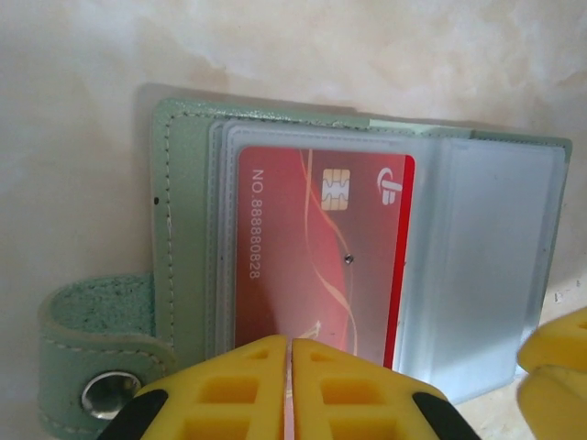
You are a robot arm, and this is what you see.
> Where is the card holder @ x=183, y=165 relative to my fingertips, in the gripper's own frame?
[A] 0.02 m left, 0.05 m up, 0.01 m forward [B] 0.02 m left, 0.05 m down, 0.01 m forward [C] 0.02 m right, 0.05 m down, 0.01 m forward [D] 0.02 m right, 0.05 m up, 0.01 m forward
A
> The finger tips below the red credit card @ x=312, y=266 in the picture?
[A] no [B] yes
B
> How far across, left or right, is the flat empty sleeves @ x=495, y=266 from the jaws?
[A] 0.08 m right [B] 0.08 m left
A
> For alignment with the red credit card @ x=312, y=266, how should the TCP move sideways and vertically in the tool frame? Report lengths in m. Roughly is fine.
0.01 m right, 0.02 m up
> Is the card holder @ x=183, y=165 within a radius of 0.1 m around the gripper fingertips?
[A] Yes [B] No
A
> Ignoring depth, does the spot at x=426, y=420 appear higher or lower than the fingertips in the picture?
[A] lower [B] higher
A
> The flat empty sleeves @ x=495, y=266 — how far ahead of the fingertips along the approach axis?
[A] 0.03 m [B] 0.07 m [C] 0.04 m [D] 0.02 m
C
